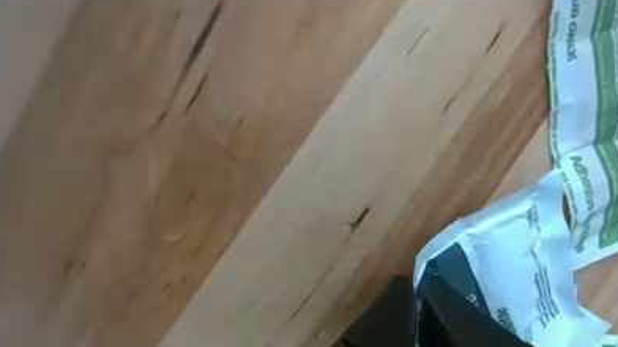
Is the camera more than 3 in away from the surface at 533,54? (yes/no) Yes
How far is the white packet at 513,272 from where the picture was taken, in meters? Around 0.110 m
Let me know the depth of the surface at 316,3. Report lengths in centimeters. Around 7.9 cm
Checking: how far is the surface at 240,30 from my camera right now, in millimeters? Around 76 mm
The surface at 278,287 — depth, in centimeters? Around 8.9 cm
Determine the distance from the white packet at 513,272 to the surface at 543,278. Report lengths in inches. Around 0.4 in
